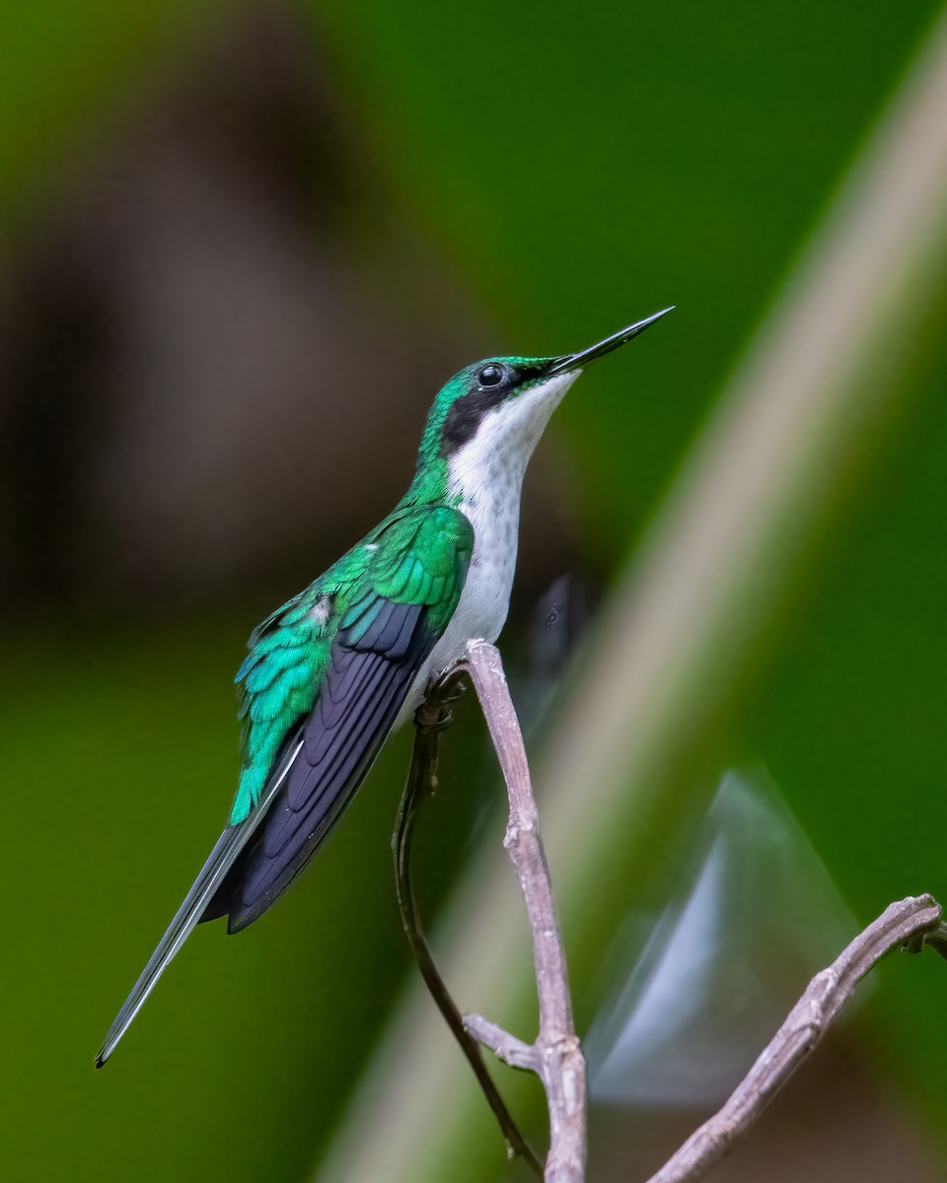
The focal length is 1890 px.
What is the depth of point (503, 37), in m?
0.255
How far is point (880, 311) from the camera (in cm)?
24.0
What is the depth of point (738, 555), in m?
0.239
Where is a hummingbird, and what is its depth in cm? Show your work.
Pixel: (374, 639)
Edges: (96, 1065), (658, 313)
Apparent span = sqrt((658 - 96)^2 + (1065 - 313)^2) = 939 px
Physical span: about 11.3 cm
Distance from the camera = focal length * physical span / apparent span = 1890 * 11.3 / 939 = 22.7 cm
